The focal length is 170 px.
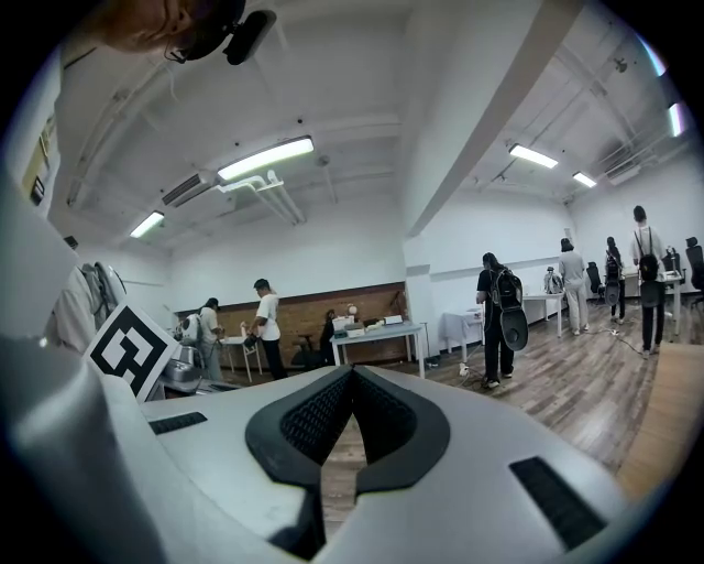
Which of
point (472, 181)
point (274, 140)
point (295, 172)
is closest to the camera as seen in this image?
point (274, 140)

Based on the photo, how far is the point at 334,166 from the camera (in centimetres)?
219.5

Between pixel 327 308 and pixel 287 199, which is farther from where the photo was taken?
pixel 327 308

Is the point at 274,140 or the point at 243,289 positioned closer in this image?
the point at 274,140

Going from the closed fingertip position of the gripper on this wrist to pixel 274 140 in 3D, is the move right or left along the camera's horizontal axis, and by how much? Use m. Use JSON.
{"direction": "left", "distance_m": 0.986}

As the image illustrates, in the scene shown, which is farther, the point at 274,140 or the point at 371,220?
the point at 371,220

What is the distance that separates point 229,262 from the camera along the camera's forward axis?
9.279 ft

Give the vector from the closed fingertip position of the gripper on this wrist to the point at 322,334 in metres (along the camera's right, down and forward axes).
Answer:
(-0.429, 0.657, 2.124)

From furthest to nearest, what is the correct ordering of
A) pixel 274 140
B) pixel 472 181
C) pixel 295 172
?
pixel 472 181 → pixel 295 172 → pixel 274 140

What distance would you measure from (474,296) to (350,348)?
246.6 centimetres

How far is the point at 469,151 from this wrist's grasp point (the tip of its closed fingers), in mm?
1495

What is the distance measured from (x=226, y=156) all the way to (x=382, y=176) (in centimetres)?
233.6

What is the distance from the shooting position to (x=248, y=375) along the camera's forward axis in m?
2.514

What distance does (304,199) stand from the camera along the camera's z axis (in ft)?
8.994

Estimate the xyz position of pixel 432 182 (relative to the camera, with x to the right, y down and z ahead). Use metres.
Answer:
(0.767, -0.986, 1.392)

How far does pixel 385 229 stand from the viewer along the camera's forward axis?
9.064ft

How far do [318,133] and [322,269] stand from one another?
196.6cm

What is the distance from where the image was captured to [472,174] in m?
2.331

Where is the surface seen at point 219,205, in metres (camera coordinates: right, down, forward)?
(-1.857, -1.071, 1.797)

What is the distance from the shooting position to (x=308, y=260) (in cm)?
278.0

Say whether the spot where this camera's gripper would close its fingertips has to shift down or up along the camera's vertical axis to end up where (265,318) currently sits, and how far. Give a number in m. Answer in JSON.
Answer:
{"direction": "down", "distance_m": 0.370}

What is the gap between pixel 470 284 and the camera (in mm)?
2720

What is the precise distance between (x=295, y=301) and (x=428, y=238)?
261.5 centimetres

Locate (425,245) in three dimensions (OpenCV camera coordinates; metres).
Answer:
(1.139, -0.613, 2.520)

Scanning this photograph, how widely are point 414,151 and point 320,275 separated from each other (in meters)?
2.218

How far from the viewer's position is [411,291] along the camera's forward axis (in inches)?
103.35

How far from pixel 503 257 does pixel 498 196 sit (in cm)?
142.0
